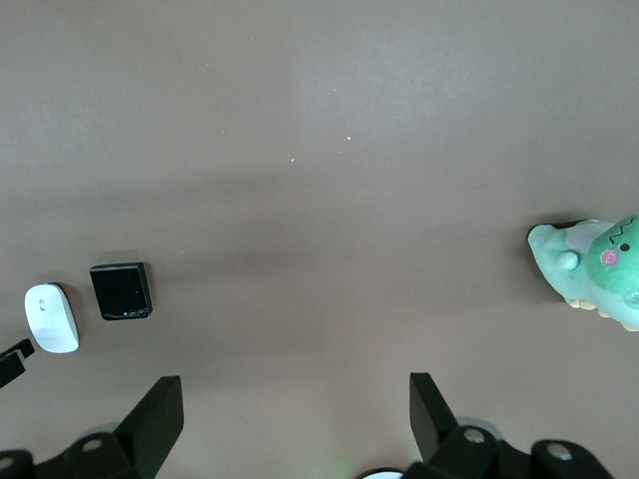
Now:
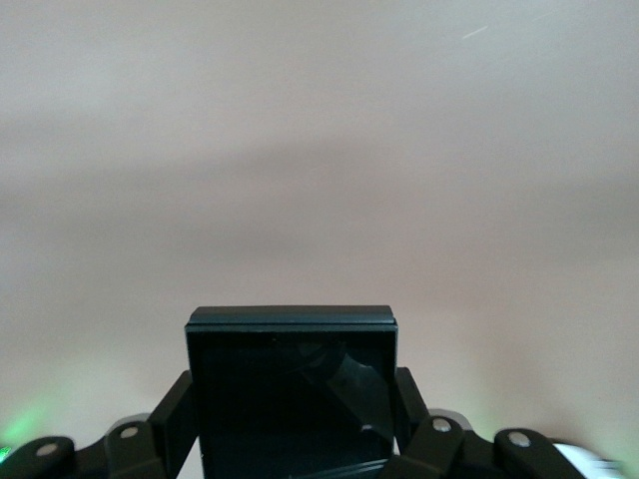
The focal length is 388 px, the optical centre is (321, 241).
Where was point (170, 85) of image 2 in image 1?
[59, 185]
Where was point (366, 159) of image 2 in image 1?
[223, 247]
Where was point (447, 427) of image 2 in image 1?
on the gripper
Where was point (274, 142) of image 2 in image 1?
[148, 232]
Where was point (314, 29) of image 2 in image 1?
[177, 151]
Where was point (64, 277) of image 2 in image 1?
out of view
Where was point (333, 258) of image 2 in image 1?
[201, 325]
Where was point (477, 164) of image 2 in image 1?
[307, 252]
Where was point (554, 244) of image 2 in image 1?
[370, 312]
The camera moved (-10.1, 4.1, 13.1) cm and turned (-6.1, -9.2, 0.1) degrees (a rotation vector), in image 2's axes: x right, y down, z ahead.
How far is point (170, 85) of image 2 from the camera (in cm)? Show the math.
In image 1: (59, 185)
Lens distortion: small
Corrected for the turn = (59, 185) rotated by (6.1, 9.2, -0.1) degrees = (137, 149)
Disparity in y = 149 − 85 = 64 px
Pixels from centre = 149 − 241 = -92 px
Depth = (focal length × move down − pixels from centre × move ahead) / disparity = (388 × 4.1 − (-92) × 13.1) / 64 = (1590.8 − (-1205.2)) / 64 = 2796 / 64 = 43.7 cm
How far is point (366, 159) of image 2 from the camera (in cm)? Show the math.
In image 1: (223, 247)
Lens distortion: small
Corrected for the turn = (223, 247) rotated by (6.1, 9.2, -0.1) degrees = (287, 206)
Disparity in x = 287 − 366 = -79 px
Pixels from centre = 287 − 321 = -34 px
Depth = (focal length × move right − pixels from centre × move ahead) / disparity = (388 × (-10.1) − (-34) × 13.1) / (-79) = (-3918.8 − (-445.4)) / (-79) = -3473.4 / (-79) = 44.0 cm
